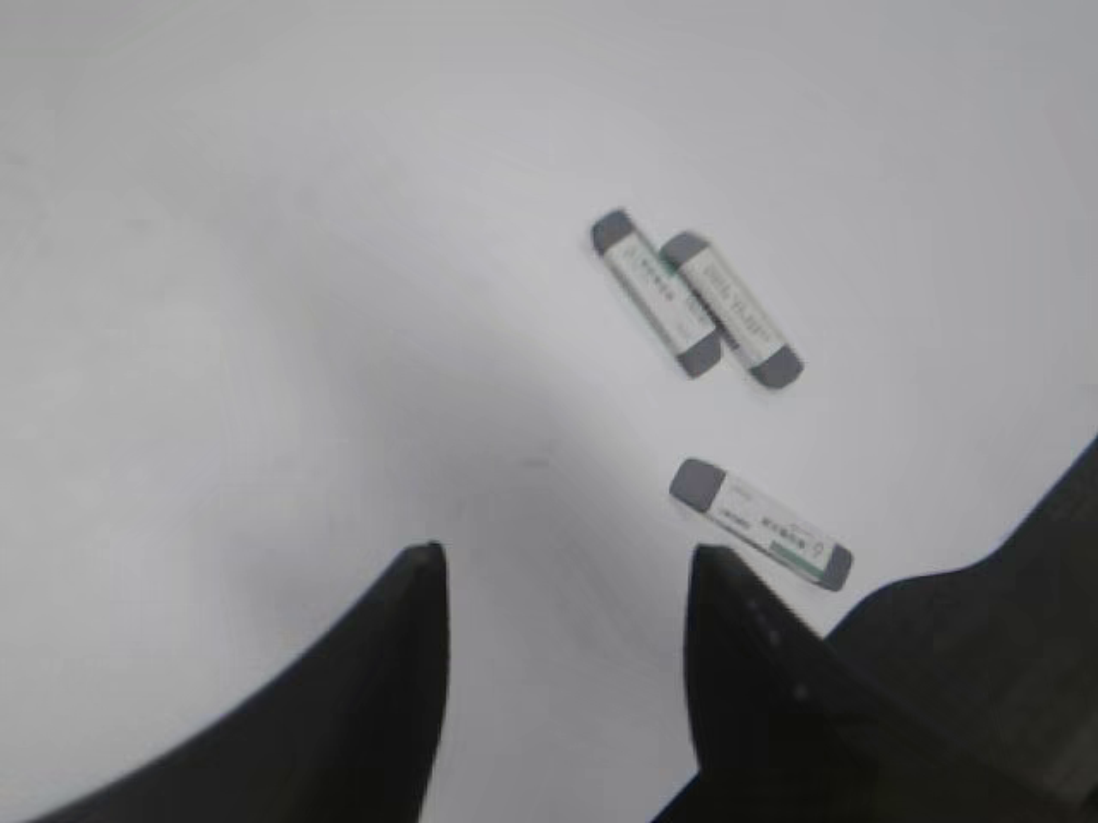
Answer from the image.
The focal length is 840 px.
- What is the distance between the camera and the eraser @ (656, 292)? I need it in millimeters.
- 295 mm
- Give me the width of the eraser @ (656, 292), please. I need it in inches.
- 0.7 in
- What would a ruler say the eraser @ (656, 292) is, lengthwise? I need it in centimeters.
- 6.5 cm
